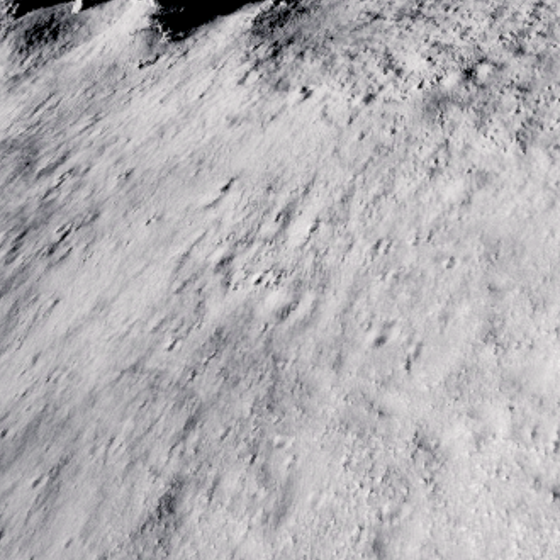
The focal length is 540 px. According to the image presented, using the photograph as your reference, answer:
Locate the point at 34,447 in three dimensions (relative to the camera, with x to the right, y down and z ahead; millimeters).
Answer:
(-6851, 4831, 15898)

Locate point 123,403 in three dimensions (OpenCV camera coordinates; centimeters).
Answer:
(-442, 362, 1595)

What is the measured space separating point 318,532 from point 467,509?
2.87 metres

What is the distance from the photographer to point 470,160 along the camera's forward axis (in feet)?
57.7

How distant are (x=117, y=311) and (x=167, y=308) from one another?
7.13 feet

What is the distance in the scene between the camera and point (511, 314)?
1164 centimetres

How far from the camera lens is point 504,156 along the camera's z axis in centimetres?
1679

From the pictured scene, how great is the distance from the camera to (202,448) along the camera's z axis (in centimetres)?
1307

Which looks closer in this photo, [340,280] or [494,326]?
[494,326]

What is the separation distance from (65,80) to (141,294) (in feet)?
138

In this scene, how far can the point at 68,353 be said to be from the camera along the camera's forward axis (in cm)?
1922

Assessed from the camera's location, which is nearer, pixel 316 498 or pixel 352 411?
pixel 316 498

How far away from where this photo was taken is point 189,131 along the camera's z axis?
3211 centimetres

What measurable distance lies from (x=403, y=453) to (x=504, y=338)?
3447mm

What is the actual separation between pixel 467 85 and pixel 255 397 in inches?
611

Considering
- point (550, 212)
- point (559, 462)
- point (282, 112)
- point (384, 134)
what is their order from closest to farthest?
1. point (559, 462)
2. point (550, 212)
3. point (384, 134)
4. point (282, 112)

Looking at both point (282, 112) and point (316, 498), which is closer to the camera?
point (316, 498)

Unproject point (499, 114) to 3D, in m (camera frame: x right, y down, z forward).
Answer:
(7.68, -5.63, 18.90)

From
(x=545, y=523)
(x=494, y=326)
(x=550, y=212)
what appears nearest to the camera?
(x=545, y=523)

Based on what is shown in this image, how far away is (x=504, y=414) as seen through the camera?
957 cm

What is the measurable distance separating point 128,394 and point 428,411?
30.5 feet

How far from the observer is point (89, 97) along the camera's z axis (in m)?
48.9

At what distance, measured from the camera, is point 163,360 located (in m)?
16.8
